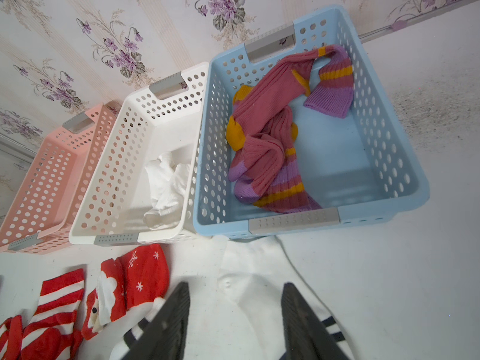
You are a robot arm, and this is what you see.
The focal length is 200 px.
Tool tip up/down in camera frame to the blue basket at pixel <409, 174> ... Up.
remaining TCP advance to the white sock at pixel <166, 187> ... 0.239 m.
the white sock at pixel <166, 187> sideways distance from gripper ... 0.114 m left.
the white basket at pixel <116, 174> horizontal side vs hand ... Left.
forward reach from the fingertips to the white basket at pixel <116, 174> ... 0.281 m.
the blue basket at pixel <409, 174> forward offset from the fingertips along the tool axis ... 0.089 m.
fingertip-to-blue basket at pixel <409, 174> lateral offset ... 0.145 m right.
